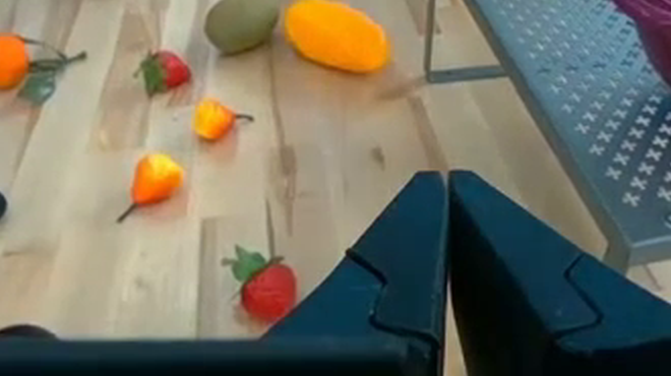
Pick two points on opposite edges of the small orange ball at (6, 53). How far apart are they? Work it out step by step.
Physical span ≈ 4.6 cm
Edge pixels: (6, 33), (6, 88)
Span in the image = 88 - 33 = 55 px
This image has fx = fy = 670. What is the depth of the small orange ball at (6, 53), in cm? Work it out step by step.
Distance = focal length * physical span / span in the image = 670 * 4.6 / 55 = 56.0 cm
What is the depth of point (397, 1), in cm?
69.4
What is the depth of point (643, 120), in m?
0.32
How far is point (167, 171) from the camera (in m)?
0.45
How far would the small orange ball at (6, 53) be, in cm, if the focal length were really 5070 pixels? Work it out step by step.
Distance = focal length * physical span / span in the image = 5070 * 4.6 / 55 = 424.0 cm
